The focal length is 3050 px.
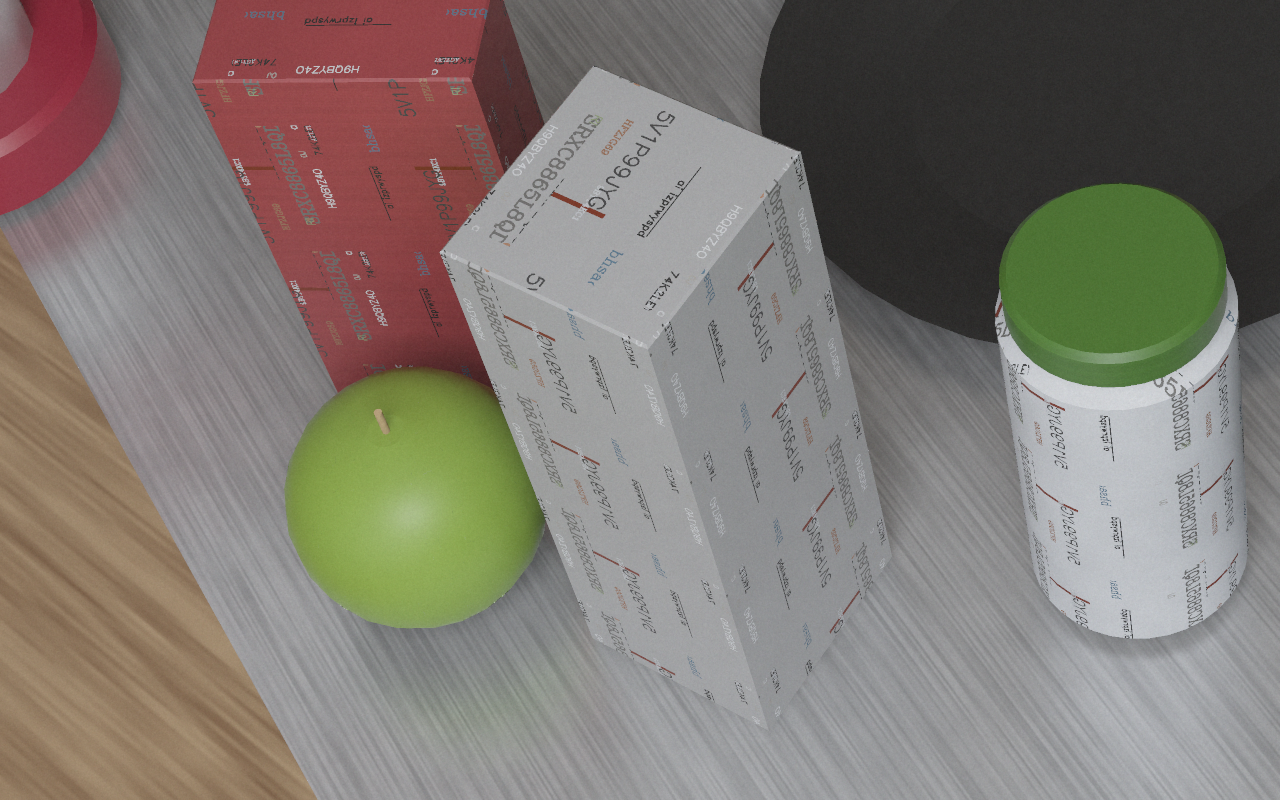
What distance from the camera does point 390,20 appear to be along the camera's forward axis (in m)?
0.883

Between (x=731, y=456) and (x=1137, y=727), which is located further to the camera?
(x=1137, y=727)

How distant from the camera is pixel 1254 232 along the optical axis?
0.989 meters

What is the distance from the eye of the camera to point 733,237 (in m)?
0.779

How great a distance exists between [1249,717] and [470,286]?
0.276 meters

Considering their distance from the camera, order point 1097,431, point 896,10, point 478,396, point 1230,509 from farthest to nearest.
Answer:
point 896,10
point 478,396
point 1230,509
point 1097,431

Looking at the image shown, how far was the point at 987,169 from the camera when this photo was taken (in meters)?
1.030

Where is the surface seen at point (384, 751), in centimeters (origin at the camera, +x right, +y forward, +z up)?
(-8.0, 95.0, -11.0)

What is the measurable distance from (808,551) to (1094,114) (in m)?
0.223

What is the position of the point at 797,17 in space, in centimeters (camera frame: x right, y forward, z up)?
(5.5, 106.9, 13.4)

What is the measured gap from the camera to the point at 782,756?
3.030 feet

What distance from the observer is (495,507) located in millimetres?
924

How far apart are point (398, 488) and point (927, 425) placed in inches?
7.03

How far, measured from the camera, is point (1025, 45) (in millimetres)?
1058

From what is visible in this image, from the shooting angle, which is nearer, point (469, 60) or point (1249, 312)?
point (469, 60)

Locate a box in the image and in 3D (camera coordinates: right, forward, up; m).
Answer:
(369, 159), at (-0.080, 0.903, 0.071)

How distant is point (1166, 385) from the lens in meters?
0.815

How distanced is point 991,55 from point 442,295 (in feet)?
0.745
